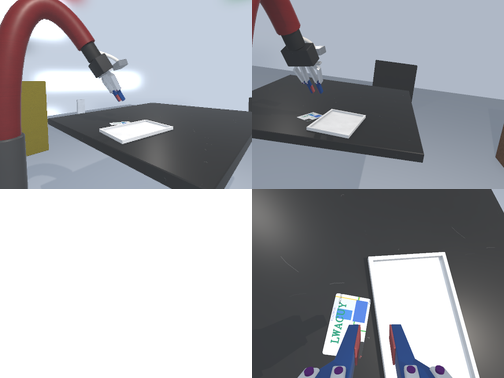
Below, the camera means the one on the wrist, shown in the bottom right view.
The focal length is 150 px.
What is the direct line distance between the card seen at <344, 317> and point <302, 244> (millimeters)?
approx 134 millimeters
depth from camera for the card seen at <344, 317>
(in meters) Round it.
That's 0.22 meters.
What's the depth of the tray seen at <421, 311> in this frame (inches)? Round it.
It's about 9 inches away.
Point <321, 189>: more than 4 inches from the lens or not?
Yes.
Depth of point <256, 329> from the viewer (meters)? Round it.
Depth: 0.19 meters.
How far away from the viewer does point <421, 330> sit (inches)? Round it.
It's 9 inches away.
